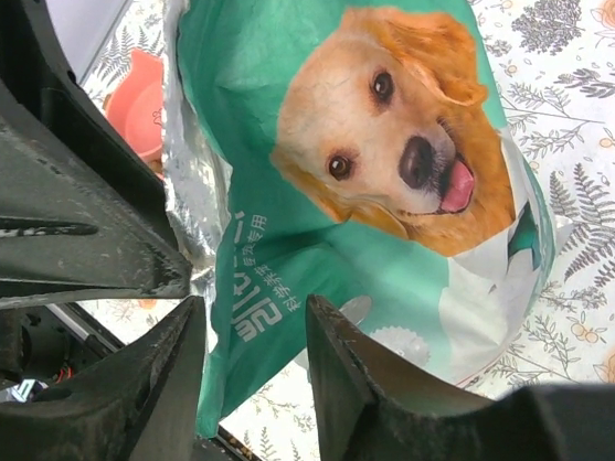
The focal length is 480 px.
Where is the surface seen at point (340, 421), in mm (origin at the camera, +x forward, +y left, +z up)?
(91, -6, -37)

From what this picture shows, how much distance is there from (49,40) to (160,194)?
0.228 ft

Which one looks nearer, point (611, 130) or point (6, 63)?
point (6, 63)

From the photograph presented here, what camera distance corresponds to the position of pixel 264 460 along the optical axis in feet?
1.469

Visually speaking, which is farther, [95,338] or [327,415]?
[95,338]

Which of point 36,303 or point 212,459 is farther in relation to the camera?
point 212,459

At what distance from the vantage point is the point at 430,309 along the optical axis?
24.8 centimetres

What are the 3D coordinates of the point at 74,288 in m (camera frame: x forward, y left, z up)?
(0.146, 0.075, -0.019)

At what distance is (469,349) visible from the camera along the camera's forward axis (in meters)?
0.256

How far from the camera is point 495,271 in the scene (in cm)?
24.6

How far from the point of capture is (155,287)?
15.2cm

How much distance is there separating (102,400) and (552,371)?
40.8 cm

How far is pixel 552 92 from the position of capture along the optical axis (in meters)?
0.458

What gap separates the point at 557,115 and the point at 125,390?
1.544ft

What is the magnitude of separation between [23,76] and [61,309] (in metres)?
0.495

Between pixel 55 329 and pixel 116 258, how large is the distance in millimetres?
487

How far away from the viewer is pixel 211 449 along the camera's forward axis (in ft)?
1.534

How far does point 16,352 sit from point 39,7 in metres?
0.412

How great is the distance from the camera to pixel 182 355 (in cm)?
10.4

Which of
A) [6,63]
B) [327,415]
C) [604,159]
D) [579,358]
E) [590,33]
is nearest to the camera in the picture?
[327,415]

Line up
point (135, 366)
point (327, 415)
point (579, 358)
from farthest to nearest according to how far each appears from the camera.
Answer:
point (579, 358), point (327, 415), point (135, 366)

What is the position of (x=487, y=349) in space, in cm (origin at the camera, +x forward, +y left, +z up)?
(25.9, -9.4, -6.3)

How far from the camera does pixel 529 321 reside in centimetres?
41.1
